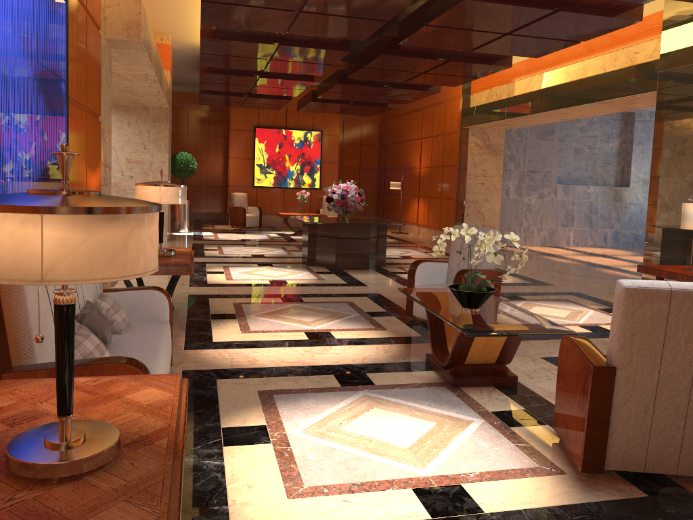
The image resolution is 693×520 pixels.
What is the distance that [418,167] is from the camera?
16864mm

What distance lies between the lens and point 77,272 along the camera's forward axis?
1.31 m

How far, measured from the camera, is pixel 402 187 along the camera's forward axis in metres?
16.6

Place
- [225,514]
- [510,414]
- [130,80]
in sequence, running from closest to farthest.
1. [225,514]
2. [510,414]
3. [130,80]

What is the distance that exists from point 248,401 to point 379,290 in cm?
413

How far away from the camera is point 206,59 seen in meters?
9.89

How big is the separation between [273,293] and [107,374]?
477 centimetres

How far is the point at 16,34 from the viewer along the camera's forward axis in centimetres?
286

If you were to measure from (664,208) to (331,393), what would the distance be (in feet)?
19.8

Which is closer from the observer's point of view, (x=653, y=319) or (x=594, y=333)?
(x=653, y=319)

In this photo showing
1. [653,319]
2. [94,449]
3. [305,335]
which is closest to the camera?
[94,449]

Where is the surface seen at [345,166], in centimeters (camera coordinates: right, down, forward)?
(-3, -235, 2024)

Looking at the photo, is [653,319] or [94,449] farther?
[653,319]

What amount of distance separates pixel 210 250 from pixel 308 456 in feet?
28.1

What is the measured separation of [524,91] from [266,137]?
8.16m

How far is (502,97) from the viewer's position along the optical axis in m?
12.3

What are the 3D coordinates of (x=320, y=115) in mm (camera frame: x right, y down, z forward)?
(-768, -3552, 17677)

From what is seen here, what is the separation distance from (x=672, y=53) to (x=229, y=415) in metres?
7.38

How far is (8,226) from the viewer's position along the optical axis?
127 centimetres

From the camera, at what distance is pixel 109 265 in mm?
1357

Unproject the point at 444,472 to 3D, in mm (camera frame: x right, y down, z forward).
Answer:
(463, 1117, 2837)

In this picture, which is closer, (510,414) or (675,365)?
(675,365)

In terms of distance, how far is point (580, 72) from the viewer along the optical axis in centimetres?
979
